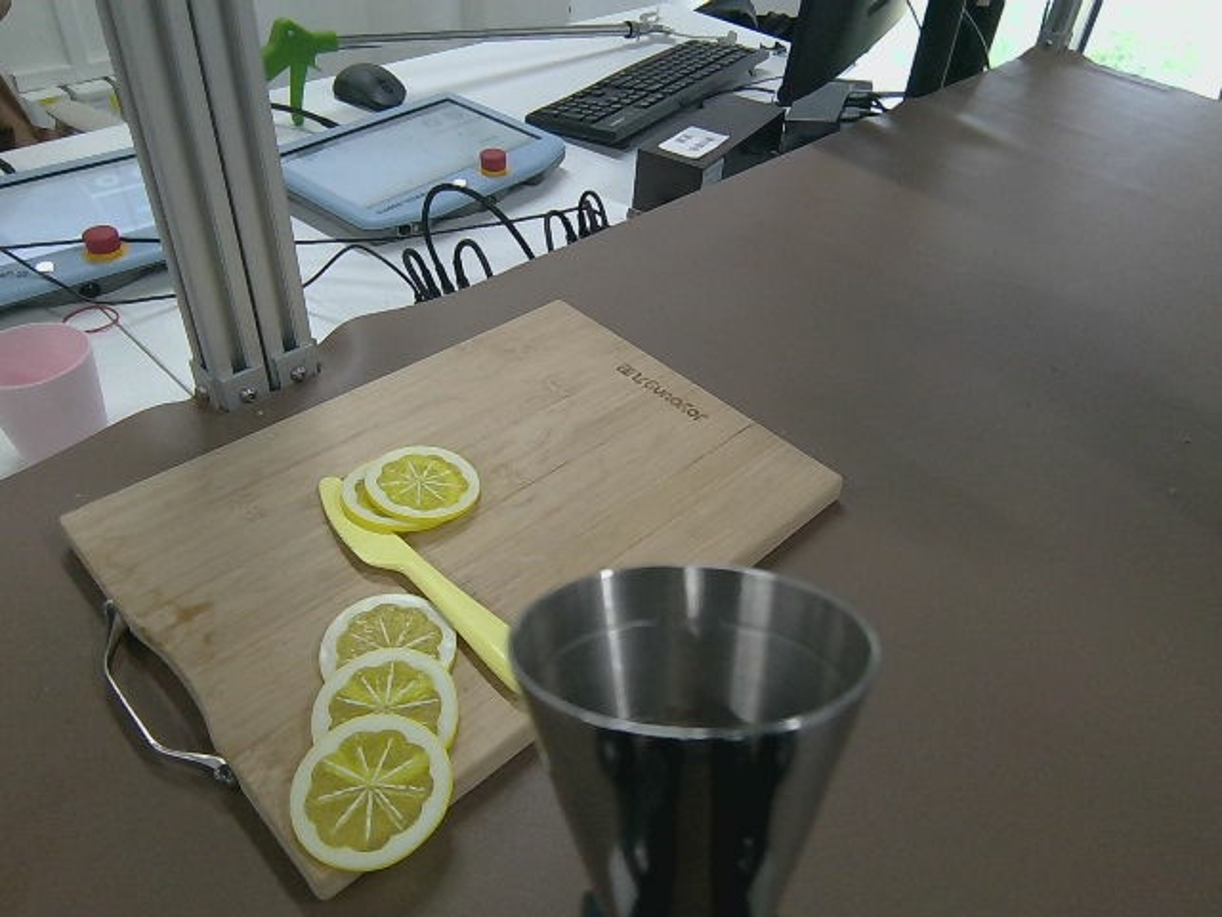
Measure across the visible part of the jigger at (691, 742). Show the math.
True size ≈ 4.7 cm
Edge pixels: (537, 742), (844, 742)
Apparent size = 844 - 537 = 307 px
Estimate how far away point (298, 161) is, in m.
0.960
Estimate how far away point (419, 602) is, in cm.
40.2
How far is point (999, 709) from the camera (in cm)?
40.8
